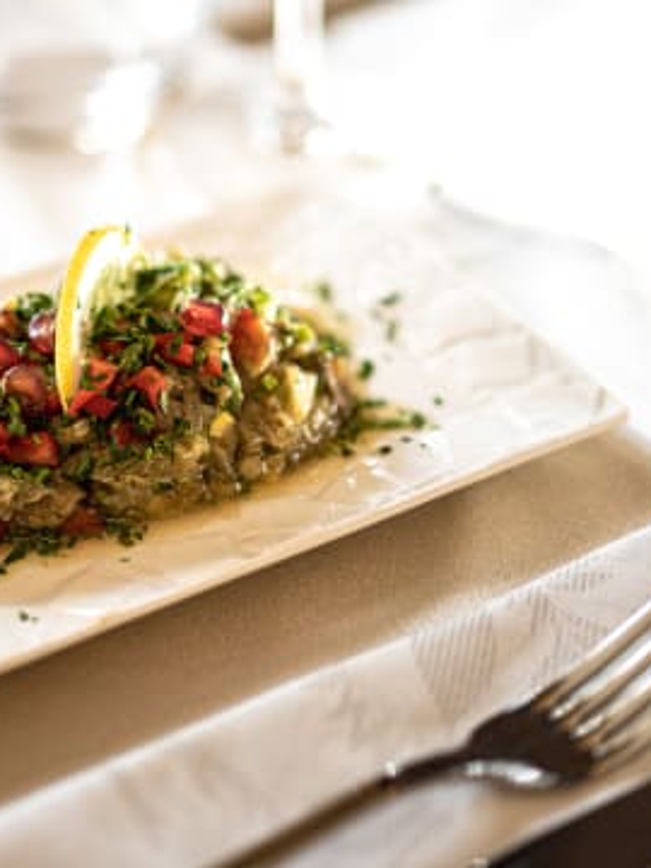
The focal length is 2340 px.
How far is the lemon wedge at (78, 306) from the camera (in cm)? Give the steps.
Edge pixels: (133, 230), (58, 398)
Real size ≈ 4.8 cm
Apparent size = √((133 − 58)² + (398 − 230)²) = 184 px
Depth = focal length × real size ÷ apparent size = 2340 × 4.8 ÷ 184 = 61.0 cm
